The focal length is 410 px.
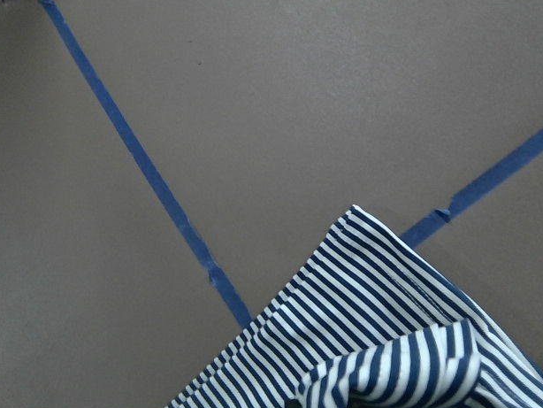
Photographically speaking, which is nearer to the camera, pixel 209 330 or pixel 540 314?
pixel 540 314

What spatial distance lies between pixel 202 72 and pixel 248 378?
203 millimetres

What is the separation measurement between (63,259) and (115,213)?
49 millimetres

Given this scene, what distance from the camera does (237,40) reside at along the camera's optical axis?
0.287 metres

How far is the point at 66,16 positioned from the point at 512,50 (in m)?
0.332

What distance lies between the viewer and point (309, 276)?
231mm

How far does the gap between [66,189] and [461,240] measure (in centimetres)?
26.5

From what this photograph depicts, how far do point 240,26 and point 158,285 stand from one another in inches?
7.29

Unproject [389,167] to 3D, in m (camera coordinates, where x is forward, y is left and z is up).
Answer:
(0.237, -0.069, 0.021)

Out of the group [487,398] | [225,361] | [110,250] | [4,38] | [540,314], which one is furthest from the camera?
[4,38]

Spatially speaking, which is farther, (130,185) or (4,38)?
(4,38)

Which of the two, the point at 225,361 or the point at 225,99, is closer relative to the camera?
the point at 225,361

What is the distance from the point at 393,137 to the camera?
24.0 centimetres

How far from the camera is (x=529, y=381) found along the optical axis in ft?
0.588

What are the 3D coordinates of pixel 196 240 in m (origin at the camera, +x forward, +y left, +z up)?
(0.259, 0.047, -0.023)

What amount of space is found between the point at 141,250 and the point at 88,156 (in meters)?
0.087

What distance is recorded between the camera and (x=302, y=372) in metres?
0.220

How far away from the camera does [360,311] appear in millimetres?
216

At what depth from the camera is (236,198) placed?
0.257m

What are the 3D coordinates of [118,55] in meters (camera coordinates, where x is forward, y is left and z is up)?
(0.314, 0.117, 0.114)

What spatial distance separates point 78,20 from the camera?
1.096ft

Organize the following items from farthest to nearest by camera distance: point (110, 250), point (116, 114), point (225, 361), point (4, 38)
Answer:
1. point (4, 38)
2. point (116, 114)
3. point (110, 250)
4. point (225, 361)

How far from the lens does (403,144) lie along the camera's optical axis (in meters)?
0.237
